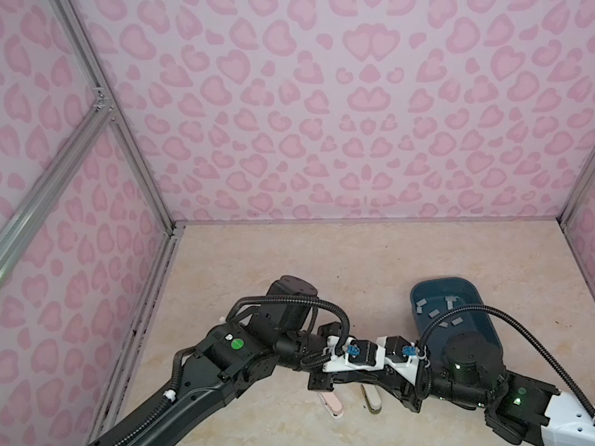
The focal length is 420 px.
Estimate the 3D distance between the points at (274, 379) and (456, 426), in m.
0.403
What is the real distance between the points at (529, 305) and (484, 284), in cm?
11.9
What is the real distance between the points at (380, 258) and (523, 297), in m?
0.380
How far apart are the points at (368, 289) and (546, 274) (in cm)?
48.2
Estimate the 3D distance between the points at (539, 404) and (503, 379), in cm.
5.3
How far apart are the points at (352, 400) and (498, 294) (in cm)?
47.0
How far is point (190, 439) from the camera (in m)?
0.845
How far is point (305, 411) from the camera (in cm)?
88.0
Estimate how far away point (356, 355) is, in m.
0.552
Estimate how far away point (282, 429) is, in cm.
85.8
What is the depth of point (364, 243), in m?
1.186
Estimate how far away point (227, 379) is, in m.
0.487
